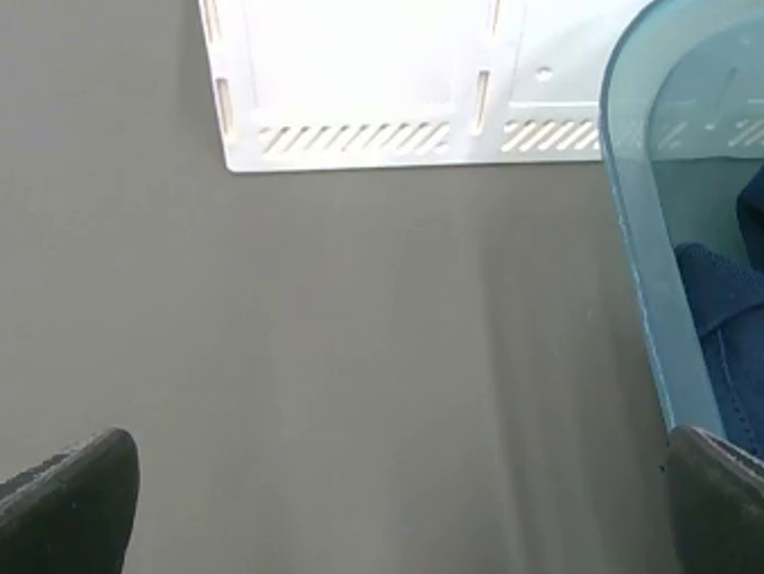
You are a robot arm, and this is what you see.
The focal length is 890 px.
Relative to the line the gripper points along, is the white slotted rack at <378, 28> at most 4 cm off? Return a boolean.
true
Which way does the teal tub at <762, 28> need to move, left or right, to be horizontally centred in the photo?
left
